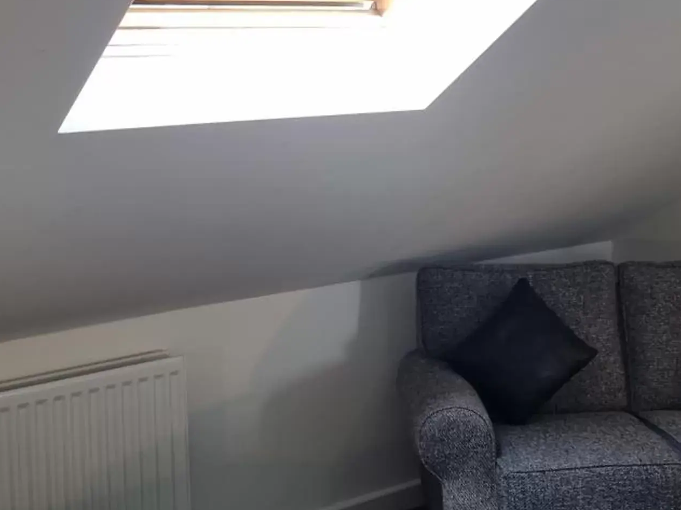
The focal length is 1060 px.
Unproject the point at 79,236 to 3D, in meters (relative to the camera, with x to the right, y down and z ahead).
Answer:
(-0.63, -0.05, 2.59)

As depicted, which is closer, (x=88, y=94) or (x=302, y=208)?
(x=88, y=94)

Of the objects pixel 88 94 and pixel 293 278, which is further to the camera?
pixel 293 278

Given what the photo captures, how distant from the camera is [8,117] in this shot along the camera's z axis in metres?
1.99

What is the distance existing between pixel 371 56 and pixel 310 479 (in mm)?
1663

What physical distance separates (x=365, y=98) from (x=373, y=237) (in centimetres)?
84

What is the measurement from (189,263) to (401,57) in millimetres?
855

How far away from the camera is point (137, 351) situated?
10.8 ft

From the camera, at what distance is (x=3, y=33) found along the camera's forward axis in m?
1.73

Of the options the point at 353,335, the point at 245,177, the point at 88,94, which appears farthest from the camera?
the point at 353,335

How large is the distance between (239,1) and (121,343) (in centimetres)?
120

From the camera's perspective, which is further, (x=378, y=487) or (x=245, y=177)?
(x=378, y=487)

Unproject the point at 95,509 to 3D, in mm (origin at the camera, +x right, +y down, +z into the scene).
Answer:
(-704, 723, 3175)

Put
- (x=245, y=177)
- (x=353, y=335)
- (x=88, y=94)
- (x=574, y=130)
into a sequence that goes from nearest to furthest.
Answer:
(x=88, y=94)
(x=245, y=177)
(x=574, y=130)
(x=353, y=335)

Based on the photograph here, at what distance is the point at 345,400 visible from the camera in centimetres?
380

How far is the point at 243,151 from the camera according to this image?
2.50 meters

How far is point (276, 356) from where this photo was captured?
3.59 meters

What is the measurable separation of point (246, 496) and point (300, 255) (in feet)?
2.88

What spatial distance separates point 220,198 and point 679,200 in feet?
7.79

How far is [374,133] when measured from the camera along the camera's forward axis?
2.65 meters

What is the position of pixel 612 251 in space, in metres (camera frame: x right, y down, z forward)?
(1.17, -0.02, 4.56)

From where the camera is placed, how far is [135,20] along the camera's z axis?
2.43 meters

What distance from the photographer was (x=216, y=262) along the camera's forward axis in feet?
10.1
